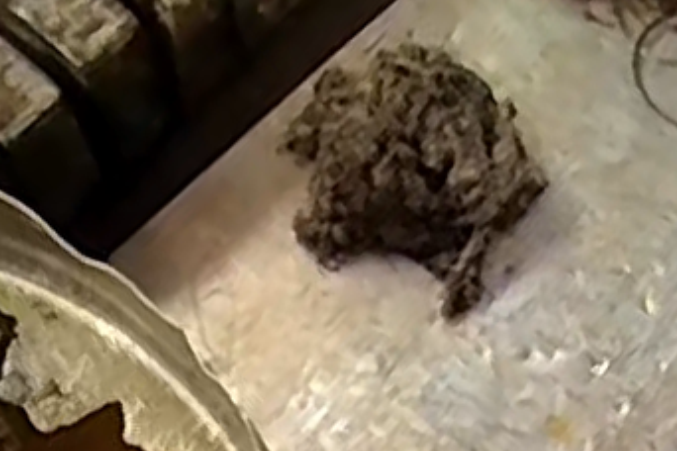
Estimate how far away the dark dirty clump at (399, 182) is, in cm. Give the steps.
Opposite edges: (311, 88), (525, 214)
Real size ≈ 19.2 cm
Size in pixels = sqrt((525 - 311)^2 + (214 - 88)^2) = 248 px
Focal length ≈ 1180 px
Depth = focal length * real size / size in pixels = 1180 * 19.2 / 248 = 91.4 cm
